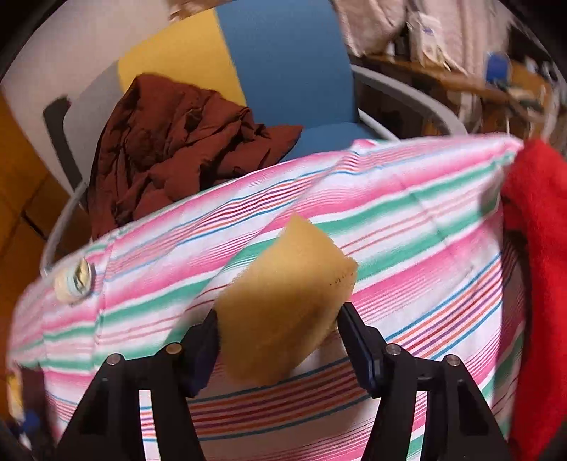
**Figure out whether the spot at pixel column 267, row 106 or the striped cloth near column 406, row 248 is nearer the camera. Answer in JSON.**
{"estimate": "striped cloth near column 406, row 248"}

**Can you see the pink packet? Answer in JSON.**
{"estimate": false}

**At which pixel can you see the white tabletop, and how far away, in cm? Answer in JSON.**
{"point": null, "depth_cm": null}

